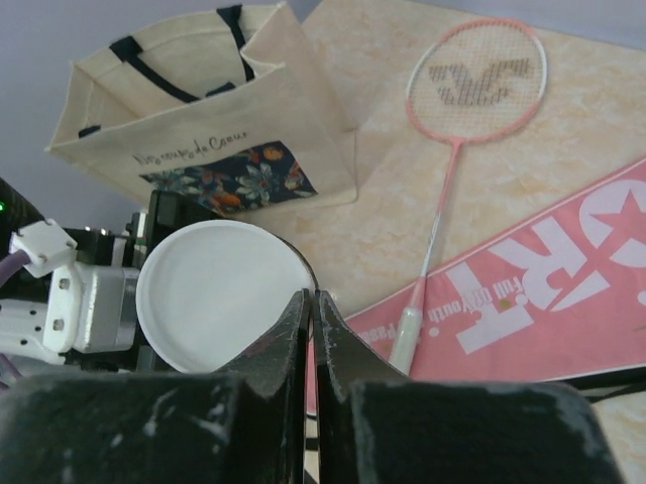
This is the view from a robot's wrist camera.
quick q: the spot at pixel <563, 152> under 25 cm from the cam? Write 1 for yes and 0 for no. 0
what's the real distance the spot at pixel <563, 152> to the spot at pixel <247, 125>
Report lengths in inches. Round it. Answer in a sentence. Going straight from the spot at pixel <563, 152> to the spot at pixel <247, 125> covers 16 in.
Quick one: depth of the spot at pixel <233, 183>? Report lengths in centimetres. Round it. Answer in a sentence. The spot at pixel <233, 183> has a depth from the camera of 56 cm.
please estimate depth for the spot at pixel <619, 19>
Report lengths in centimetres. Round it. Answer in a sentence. Measured from the camera, the spot at pixel <619, 19> is 53 cm away.
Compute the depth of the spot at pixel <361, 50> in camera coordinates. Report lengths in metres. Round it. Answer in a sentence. From the lens, the spot at pixel <361, 50> is about 0.71 m away.
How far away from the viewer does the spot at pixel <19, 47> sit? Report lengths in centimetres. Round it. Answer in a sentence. The distance between the lens and the spot at pixel <19, 47> is 56 cm.
